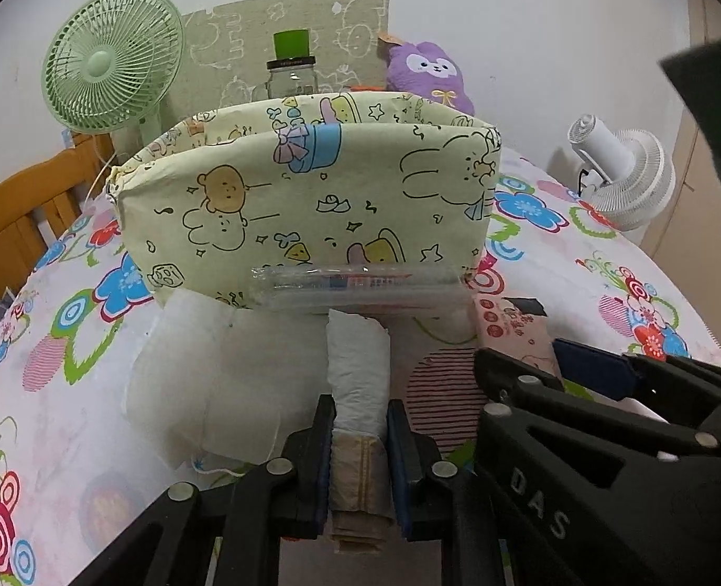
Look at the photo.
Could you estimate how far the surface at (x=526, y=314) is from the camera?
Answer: 15.8 centimeters
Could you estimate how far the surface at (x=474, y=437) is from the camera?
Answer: 12.2 centimeters
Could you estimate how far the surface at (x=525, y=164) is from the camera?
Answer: 40.3 centimeters
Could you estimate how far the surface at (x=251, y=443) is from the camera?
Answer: 10.3 centimeters
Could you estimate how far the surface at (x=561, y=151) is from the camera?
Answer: 67.7 centimeters
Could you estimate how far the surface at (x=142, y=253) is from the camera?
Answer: 13.2 centimeters
